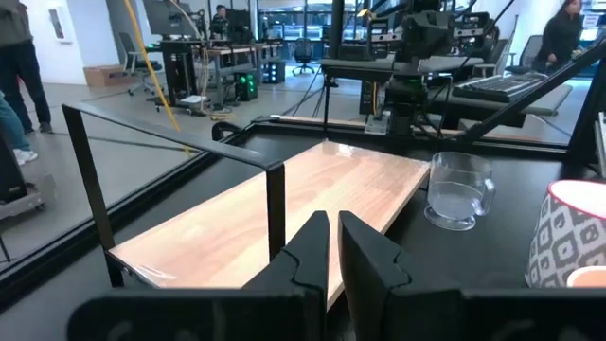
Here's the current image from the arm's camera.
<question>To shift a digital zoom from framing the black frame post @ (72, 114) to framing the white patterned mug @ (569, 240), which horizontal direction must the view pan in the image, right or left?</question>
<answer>Right</answer>
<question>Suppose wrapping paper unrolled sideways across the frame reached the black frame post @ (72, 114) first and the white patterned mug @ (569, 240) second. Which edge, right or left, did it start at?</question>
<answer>Left</answer>
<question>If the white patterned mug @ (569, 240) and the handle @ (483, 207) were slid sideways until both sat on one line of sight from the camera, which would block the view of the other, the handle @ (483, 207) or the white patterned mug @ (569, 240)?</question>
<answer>The white patterned mug</answer>
